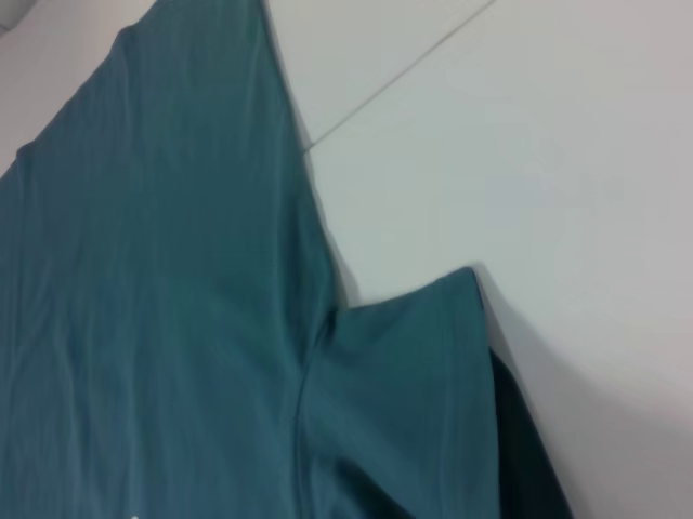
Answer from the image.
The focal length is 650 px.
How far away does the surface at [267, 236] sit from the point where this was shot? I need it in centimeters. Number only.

40.4

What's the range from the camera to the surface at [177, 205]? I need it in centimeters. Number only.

48.5

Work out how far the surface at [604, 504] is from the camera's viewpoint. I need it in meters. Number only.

0.234

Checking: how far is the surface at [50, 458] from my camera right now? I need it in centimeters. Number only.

48.1

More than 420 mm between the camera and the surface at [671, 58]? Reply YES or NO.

NO.

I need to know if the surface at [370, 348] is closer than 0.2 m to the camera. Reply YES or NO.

NO.

